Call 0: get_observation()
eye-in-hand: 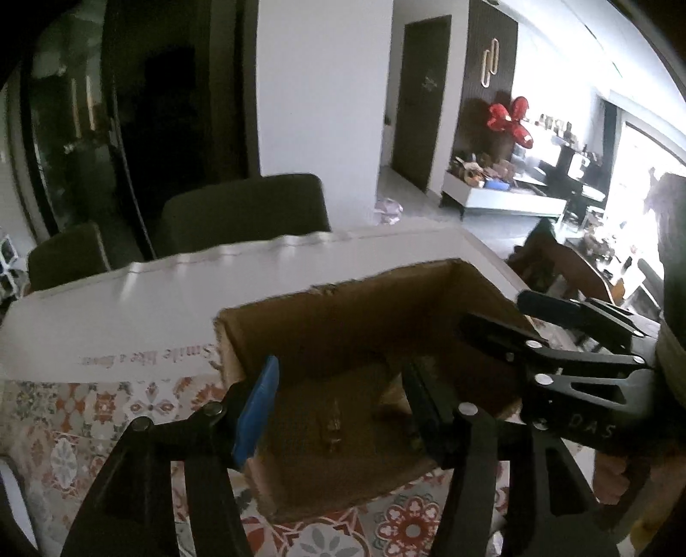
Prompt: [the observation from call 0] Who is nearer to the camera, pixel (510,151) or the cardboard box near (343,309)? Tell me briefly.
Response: The cardboard box near (343,309), by the look of it.

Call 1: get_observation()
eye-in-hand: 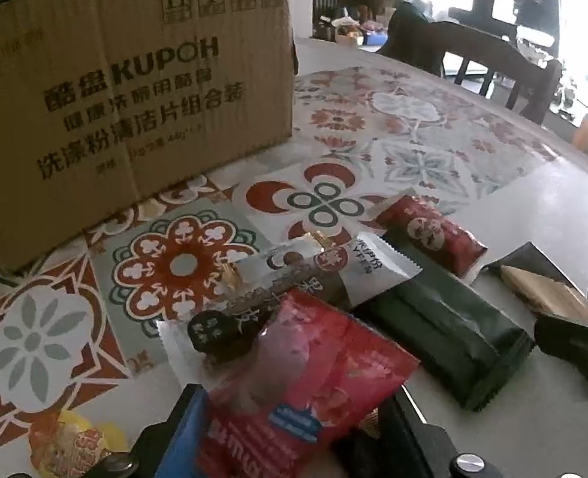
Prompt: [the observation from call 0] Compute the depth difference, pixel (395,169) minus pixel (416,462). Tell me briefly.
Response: The gap is 296.1 cm.

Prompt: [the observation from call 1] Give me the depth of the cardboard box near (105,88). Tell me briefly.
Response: That's 16.6 cm.

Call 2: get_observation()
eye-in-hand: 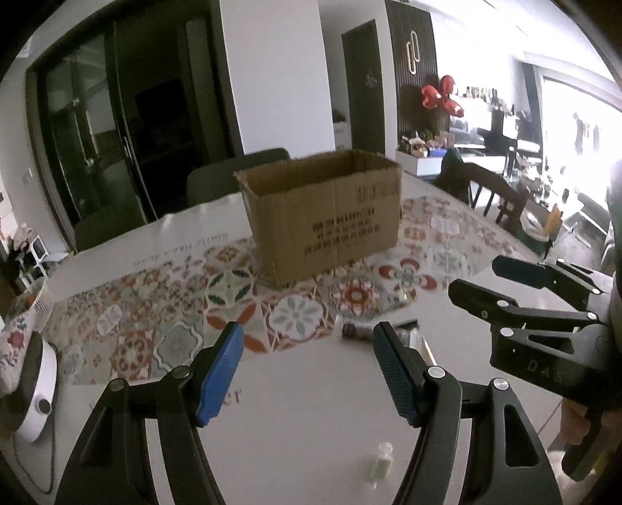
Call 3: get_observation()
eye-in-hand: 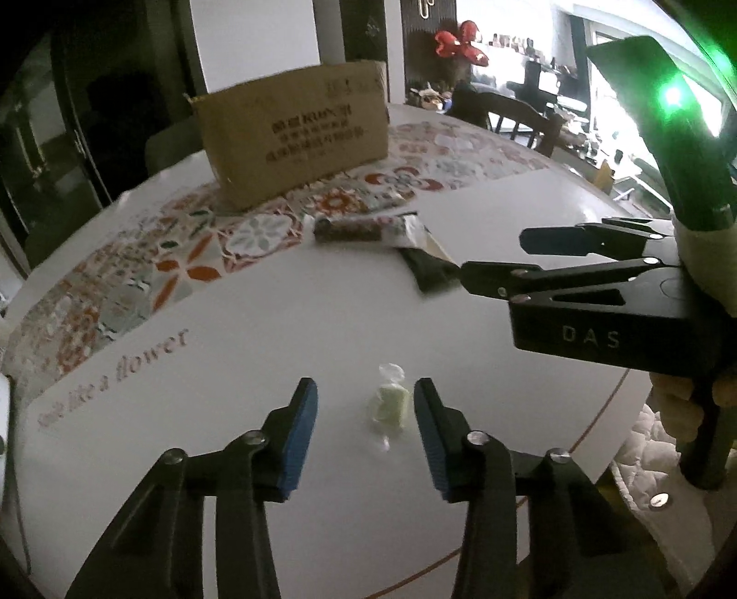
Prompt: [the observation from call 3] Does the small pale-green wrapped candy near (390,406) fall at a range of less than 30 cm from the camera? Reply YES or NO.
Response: YES

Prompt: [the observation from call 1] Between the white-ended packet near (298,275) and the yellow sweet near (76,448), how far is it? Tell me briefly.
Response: Estimated: 10.8 cm.

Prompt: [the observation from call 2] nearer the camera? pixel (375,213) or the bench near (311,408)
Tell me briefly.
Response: The bench near (311,408) is the nearer one.

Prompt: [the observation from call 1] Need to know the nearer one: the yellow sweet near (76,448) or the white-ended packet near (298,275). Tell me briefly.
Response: Should be the yellow sweet.

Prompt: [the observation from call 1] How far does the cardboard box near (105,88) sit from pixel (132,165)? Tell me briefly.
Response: About 5.3 cm apart.

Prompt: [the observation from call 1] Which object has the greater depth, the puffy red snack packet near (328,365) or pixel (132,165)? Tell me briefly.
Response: That's pixel (132,165).

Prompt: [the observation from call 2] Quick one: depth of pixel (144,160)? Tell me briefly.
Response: 122.0 cm, roughly.

